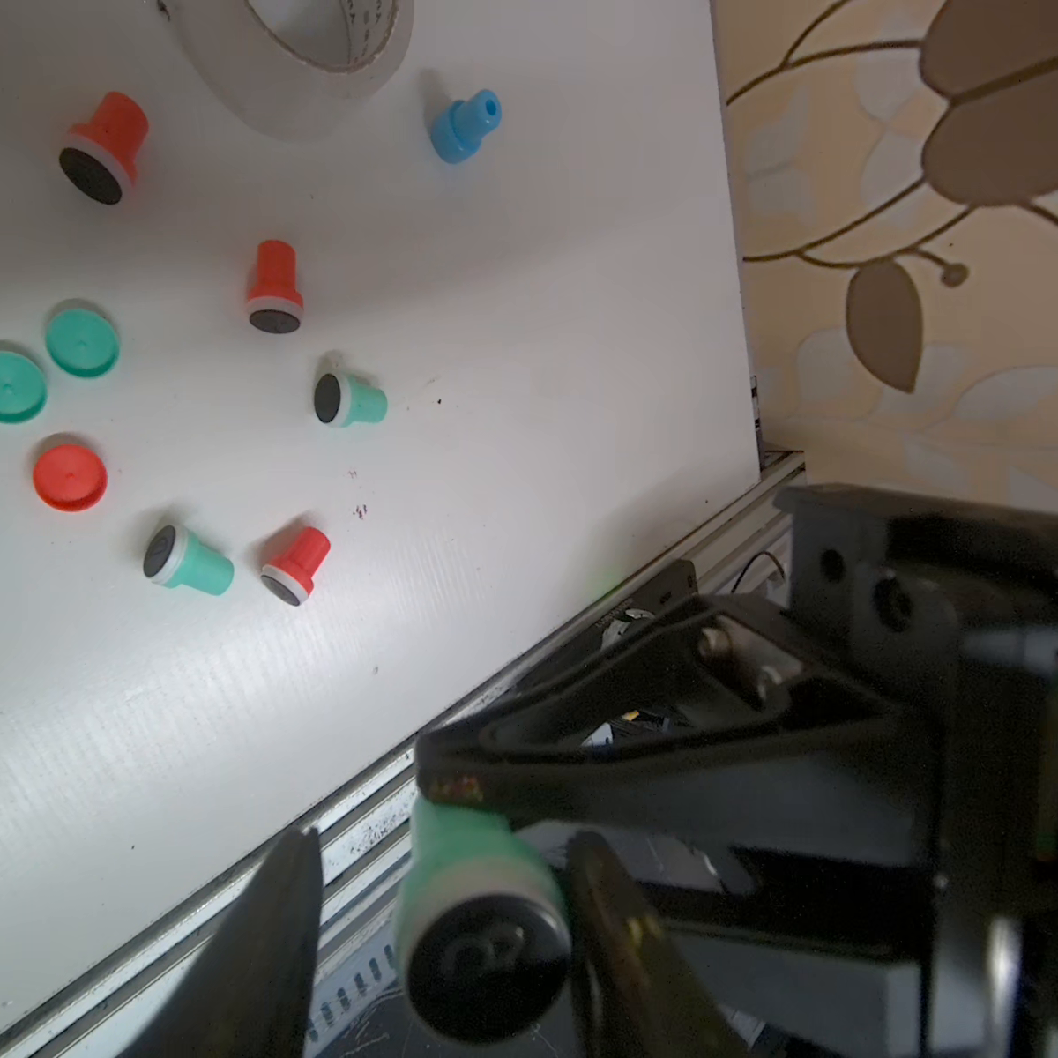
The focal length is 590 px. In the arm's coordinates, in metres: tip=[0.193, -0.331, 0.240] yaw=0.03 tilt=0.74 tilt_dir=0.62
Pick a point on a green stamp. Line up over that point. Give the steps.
Green stamp: at (469, 878)
Going straight down, the gripper lands at: (444, 861)
Error right in the picture ≈ -0.004 m
Error up in the picture ≈ 0.004 m
Picture right, in the arm's axes = (cos(yaw), sin(yaw)) = (cos(0.03), sin(0.03)) = (1.000, 0.030)
Picture up, in the arm's axes = (-sin(yaw), cos(yaw)) = (-0.030, 1.000)
Move = error right × picture right + error up × picture up = -0.004 × (1.000, 0.030) + 0.004 × (-0.030, 1.000) = (-0.004, 0.004) m
New position = tip + move = (0.193, -0.331) + (-0.004, 0.004) = (0.189, -0.327) m
Distance to move = √((-0.004)² + 0.004²) = 0.006 m
Already lined up (within 0.02 m)? 0.006 < 0.02, so yes
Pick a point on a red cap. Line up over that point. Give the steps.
Red cap: at (71, 475)
Going straight down, the gripper lands at: (444, 861)
Error right in the picture ≈ -0.029 m
Error up in the picture ≈ 0.058 m
Picture right, in the arm's axes = (cos(yaw), sin(yaw)) = (cos(0.03), sin(0.03)) = (1.000, 0.030)
Picture up, in the arm's axes = (-sin(yaw), cos(yaw)) = (-0.030, 1.000)
Move = error right × picture right + error up × picture up = -0.029 × (1.000, 0.030) + 0.058 × (-0.030, 1.000) = (-0.031, 0.057) m
New position = tip + move = (0.193, -0.331) + (-0.031, 0.057) = (0.162, -0.274) m
Distance to move = √((-0.031)² + 0.057²) = 0.065 m
Already lined up (within 0.02 m)? 0.065 ≥ 0.02, so no
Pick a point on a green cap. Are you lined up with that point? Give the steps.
Green cap: at (6, 384)
Going straight down, the gripper lands at: (444, 861)
Error right in the picture ≈ -0.050 m
Error up in the picture ≈ 0.092 m
Picture right, in the arm's axes = (cos(yaw), sin(yaw)) = (cos(0.03), sin(0.03)) = (1.000, 0.030)
Picture up, in the arm's axes = (-sin(yaw), cos(yaw)) = (-0.030, 1.000)
Move = error right × picture right + error up × picture up = -0.050 × (1.000, 0.030) + 0.092 × (-0.030, 1.000) = (-0.053, 0.090) m
New position = tip + move = (0.193, -0.331) + (-0.053, 0.090) = (0.140, -0.241) m
Distance to move = √((-0.053)² + 0.090²) = 0.104 m
Lined up (within 0.02 m)? 0.104 ≥ 0.02, so no
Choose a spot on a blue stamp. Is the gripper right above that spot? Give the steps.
Blue stamp: at (463, 122)
Going straight down, the gripper lands at: (444, 861)
Error right in the picture ≈ 0.153 m
Error up in the picture ≈ 0.234 m
Picture right, in the arm's axes = (cos(yaw), sin(yaw)) = (cos(0.03), sin(0.03)) = (1.000, 0.030)
Picture up, in the arm's axes = (-sin(yaw), cos(yaw)) = (-0.030, 1.000)
Move = error right × picture right + error up × picture up = 0.153 × (1.000, 0.030) + 0.234 × (-0.030, 1.000) = (0.146, 0.239) m
New position = tip + move = (0.193, -0.331) + (0.146, 0.239) = (0.339, -0.092) m
Distance to move = √(0.146² + 0.239²) = 0.280 m
Lined up (within 0.02 m)? 0.280 ≥ 0.02, so no
